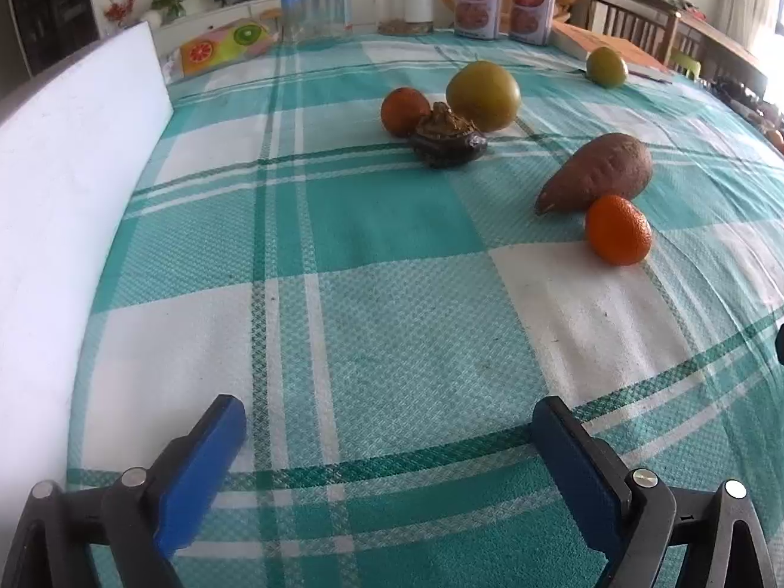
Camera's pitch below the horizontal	53 deg
